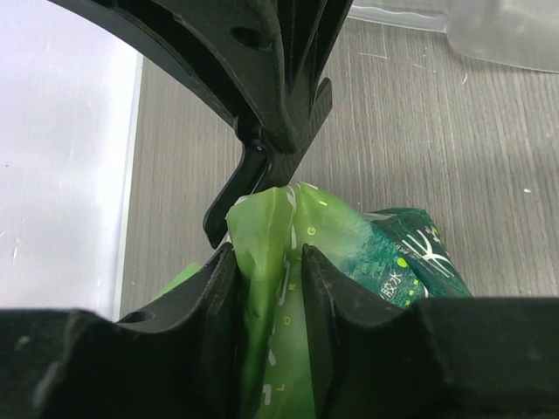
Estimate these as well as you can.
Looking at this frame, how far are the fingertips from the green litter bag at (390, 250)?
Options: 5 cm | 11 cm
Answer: 5 cm
